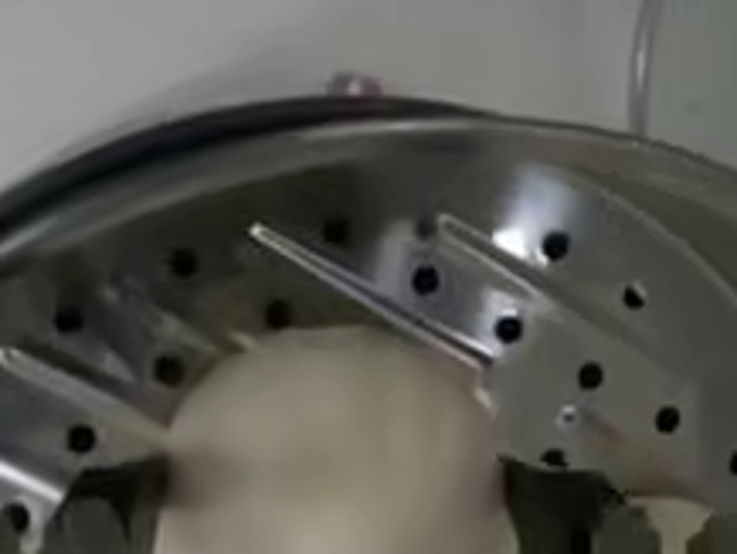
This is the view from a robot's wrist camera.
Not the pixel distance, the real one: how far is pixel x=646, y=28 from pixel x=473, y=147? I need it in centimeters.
The real-world distance between pixel x=646, y=28 and pixel x=473, y=147 is approximately 26.6 cm.
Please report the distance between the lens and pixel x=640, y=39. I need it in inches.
The depth of pixel x=640, y=39 is 17.1 in.
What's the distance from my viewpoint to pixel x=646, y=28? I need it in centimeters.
Relative to the camera, pixel x=646, y=28 sits at a depth of 43.4 cm.
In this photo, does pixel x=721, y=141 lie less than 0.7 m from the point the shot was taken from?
yes
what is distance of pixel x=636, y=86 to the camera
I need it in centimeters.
In this image, the depth of pixel x=636, y=86 is roughly 43.7 cm.
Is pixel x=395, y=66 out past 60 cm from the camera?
no
